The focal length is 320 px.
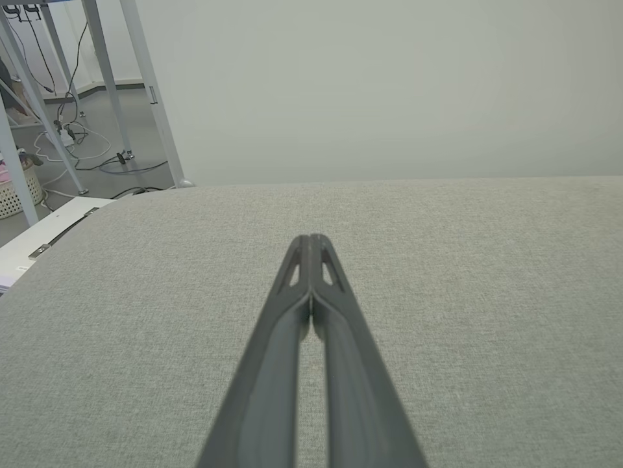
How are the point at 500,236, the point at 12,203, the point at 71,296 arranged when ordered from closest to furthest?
the point at 71,296 < the point at 500,236 < the point at 12,203

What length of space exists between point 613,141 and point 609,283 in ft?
1.787

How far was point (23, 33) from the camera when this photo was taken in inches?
75.99

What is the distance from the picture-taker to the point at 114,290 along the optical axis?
0.300 metres

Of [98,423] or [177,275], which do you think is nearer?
[98,423]

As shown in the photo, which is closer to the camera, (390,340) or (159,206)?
(390,340)

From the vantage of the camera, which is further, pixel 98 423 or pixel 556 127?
pixel 556 127

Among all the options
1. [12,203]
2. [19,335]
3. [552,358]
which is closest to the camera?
[552,358]

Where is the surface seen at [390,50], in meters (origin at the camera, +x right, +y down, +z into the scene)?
(0.139, -0.325, 0.550)

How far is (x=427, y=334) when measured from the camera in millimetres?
247

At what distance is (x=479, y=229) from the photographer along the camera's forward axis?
0.346m

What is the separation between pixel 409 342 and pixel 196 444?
16.2 centimetres

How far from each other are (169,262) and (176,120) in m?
0.448

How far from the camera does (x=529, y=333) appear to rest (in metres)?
0.244

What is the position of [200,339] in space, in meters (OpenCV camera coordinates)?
(-0.089, 0.085, 0.252)

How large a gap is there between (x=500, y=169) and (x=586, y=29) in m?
0.272

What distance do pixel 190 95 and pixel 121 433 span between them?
59.7cm

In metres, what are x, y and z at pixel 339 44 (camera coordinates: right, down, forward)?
(0.050, -0.336, 0.548)

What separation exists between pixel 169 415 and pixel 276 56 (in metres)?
0.573

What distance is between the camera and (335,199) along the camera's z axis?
16.31 inches

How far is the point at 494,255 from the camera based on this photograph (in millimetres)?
313

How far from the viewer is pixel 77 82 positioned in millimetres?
2390

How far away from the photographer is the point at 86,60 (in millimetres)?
2384
